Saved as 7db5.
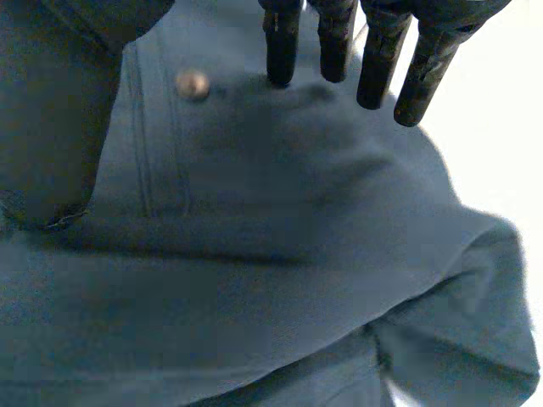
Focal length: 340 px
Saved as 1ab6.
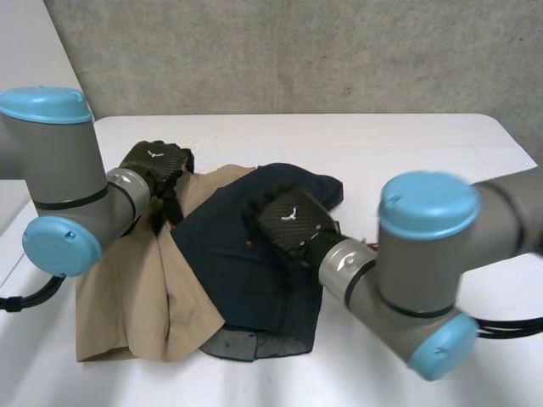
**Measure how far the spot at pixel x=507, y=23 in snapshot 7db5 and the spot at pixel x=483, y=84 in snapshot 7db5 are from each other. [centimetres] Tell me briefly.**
It comes to 11.0 cm.

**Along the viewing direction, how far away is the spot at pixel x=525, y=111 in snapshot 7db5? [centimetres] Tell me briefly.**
Roughly 56.2 cm from the viewpoint.

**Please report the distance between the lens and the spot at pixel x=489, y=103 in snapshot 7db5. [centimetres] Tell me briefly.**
The depth is 60.3 cm.

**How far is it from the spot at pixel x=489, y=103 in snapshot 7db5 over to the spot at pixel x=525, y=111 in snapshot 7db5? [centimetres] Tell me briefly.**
I get 5.9 cm.

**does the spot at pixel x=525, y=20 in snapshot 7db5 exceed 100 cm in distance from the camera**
No

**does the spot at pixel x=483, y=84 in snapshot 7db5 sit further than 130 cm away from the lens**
No

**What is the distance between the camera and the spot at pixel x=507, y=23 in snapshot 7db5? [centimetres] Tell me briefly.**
59.7 cm or so.

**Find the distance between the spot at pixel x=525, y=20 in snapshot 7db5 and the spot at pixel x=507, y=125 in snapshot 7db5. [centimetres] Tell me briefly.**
Around 18.5 cm, point to point.

